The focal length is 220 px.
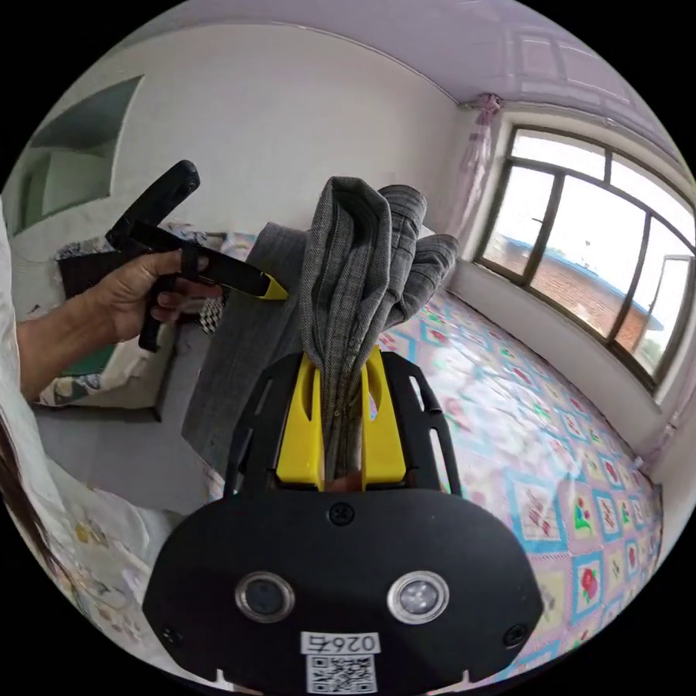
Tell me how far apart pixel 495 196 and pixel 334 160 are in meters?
1.314

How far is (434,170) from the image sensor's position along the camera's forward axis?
1423 millimetres

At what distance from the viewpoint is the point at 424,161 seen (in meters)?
1.353

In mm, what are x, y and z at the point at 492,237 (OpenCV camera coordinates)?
(1211, -922, 1457)

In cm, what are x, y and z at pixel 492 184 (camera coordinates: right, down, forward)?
(115.8, -129.3, 122.0)

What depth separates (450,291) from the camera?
5.606ft

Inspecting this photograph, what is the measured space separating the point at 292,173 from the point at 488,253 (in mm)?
1656

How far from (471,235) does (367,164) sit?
0.969m

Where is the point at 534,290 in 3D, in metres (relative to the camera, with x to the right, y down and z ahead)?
(1.431, -0.442, 1.276)

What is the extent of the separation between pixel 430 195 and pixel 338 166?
0.842 metres

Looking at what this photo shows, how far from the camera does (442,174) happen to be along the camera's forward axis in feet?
4.785

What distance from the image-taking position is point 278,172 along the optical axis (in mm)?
1176

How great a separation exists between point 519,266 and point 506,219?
0.406m

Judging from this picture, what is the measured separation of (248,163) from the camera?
41.82 inches

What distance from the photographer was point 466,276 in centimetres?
156.9

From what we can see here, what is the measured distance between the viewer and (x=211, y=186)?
3.520 feet

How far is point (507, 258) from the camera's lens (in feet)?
4.631
